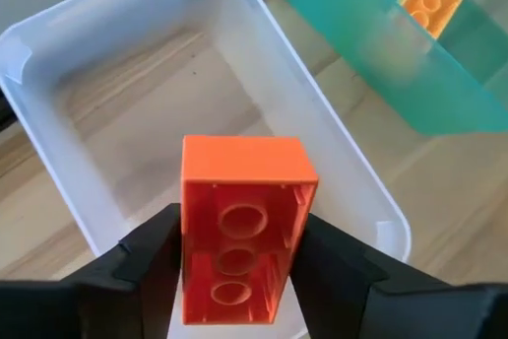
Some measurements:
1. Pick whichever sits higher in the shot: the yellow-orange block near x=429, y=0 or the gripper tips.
the yellow-orange block near x=429, y=0
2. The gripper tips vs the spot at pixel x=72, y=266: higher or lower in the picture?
higher
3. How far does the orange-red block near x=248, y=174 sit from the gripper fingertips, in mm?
~37 millimetres
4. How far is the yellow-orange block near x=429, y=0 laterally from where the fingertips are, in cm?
13.5 centimetres to the right
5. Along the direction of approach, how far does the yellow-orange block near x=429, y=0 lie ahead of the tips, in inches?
~5.4 inches
